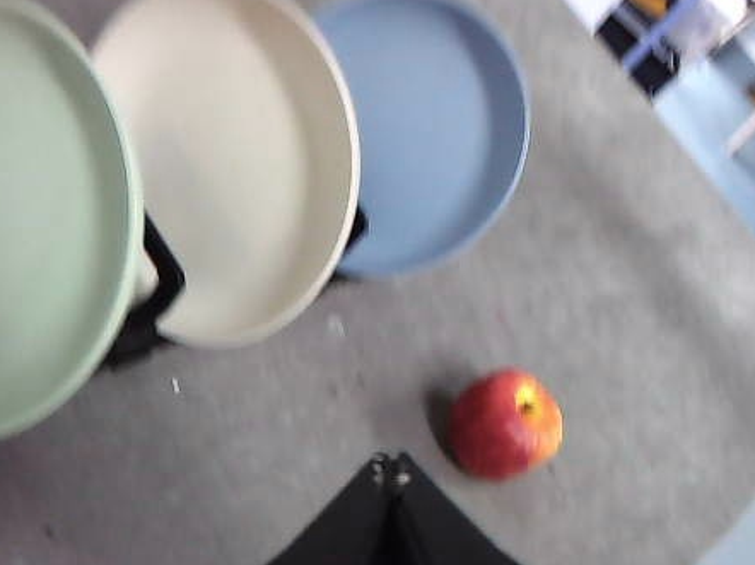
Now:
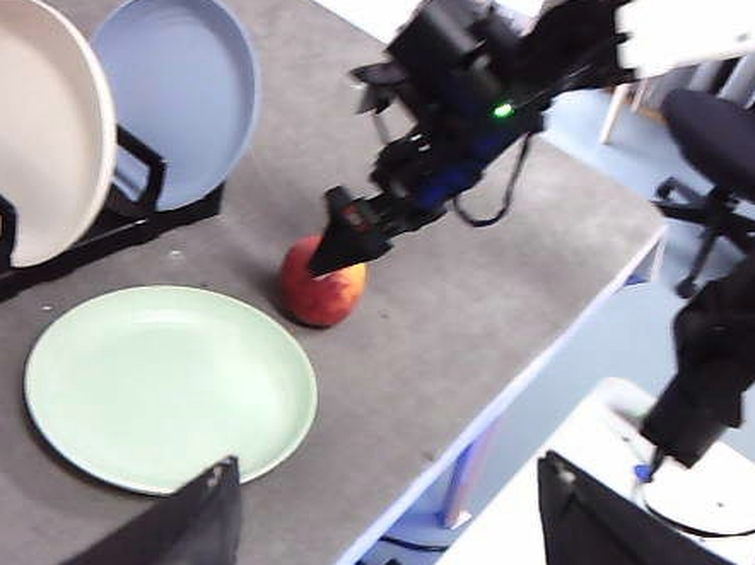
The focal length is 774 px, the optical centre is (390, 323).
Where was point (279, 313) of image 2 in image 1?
[437, 442]
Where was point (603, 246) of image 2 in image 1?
out of view
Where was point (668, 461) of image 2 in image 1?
out of view
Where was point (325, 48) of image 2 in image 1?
[539, 40]
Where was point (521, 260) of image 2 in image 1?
[704, 411]
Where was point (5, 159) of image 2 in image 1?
[176, 174]
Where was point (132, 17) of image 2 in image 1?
[377, 6]
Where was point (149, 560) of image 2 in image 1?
on the gripper
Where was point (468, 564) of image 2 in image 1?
out of view
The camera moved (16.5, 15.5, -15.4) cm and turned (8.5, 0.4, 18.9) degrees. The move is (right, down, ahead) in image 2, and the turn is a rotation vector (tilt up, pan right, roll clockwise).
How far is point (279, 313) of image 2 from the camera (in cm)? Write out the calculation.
In image 1: (437, 442)
Lens distortion: small
Without the rotation = (437, 442) rotated by (-8.5, -0.4, -18.9) degrees = (489, 539)
Disparity in y = 539 - 313 = 226 px
Pixels from centre = 539 - 323 = 216 px
Depth = (focal length * move down - pixels from centre * move ahead) / disparity = (774 * 15.5 - 216 * (-15.4)) / 226 = (11997 - (-3326.4)) / 226 = 15323.4 / 226 = 67.8 cm
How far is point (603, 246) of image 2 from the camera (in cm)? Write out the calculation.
In image 1: out of view, so can't triangulate
Depth ~ 92.6 cm
